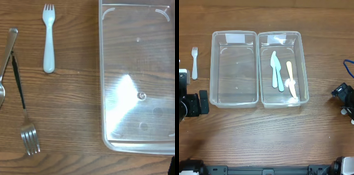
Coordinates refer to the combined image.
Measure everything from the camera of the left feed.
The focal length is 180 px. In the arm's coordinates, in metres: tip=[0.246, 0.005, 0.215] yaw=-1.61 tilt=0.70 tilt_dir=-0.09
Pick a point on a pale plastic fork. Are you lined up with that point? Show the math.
Pale plastic fork: at (49, 37)
Where the gripper would land, going straight down: (77, 148)
Gap right in the picture ~ -0.061 m
Gap up in the picture ~ 0.216 m
Picture right, in the arm's axes = (cos(yaw), sin(yaw)) = (cos(-1.61), sin(-1.61)) = (-0.039, -0.999)
Picture up, in the arm's axes = (-sin(yaw), cos(yaw)) = (0.999, -0.039)
Move = gap right * picture right + gap up * picture up = -0.061 * (-0.039, -0.999) + 0.216 * (0.999, -0.039) = (0.218, 0.053) m
Target = tip + move = (0.246, 0.005) + (0.218, 0.053) = (0.464, 0.058) m
Length of the move = sqrt(0.218**2 + 0.053**2) = 0.224 m
Lined up (within 0.02 m)? 0.224 >= 0.02, so no
